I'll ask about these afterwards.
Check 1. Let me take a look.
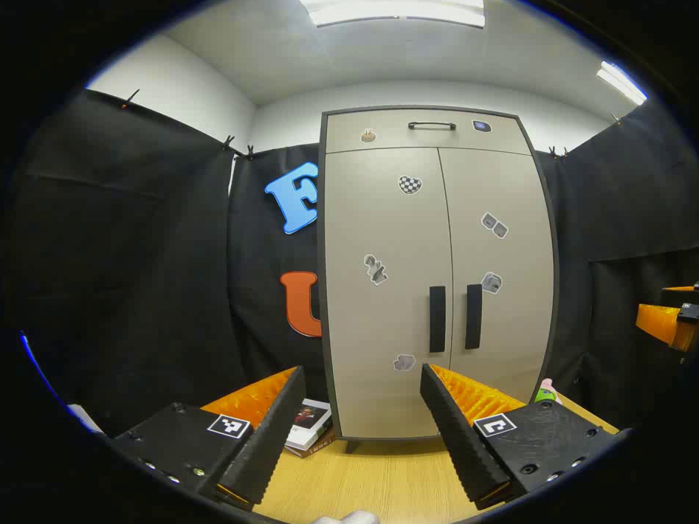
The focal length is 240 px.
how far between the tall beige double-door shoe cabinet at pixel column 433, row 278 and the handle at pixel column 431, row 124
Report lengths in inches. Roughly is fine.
roughly 16 in
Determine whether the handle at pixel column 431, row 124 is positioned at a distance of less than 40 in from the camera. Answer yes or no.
yes
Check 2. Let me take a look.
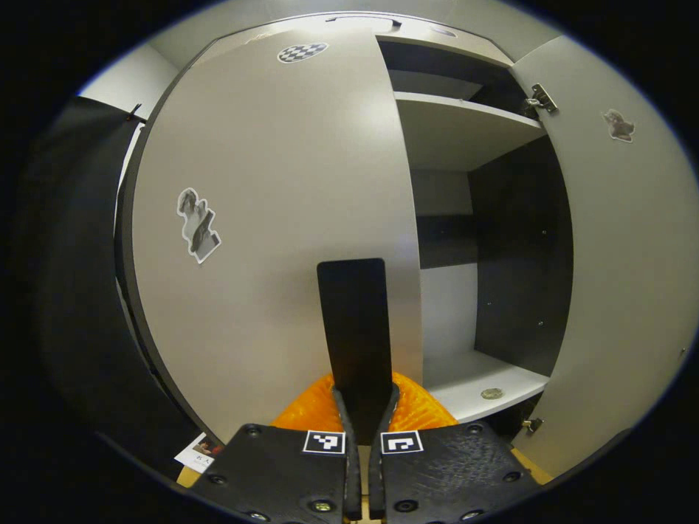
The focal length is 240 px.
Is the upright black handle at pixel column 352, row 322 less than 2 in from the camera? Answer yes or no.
no
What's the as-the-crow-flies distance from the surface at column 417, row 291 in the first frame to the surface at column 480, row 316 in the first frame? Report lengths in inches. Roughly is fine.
Looks like 5 in.
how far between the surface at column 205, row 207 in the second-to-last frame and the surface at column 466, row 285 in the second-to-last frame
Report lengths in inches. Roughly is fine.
Just about 37 in.
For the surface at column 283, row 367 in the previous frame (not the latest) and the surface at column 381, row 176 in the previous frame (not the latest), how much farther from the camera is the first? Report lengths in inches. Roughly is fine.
Estimated 19 in.
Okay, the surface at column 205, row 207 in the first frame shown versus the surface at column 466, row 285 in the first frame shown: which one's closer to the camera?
The surface at column 466, row 285 in the first frame shown, I think.
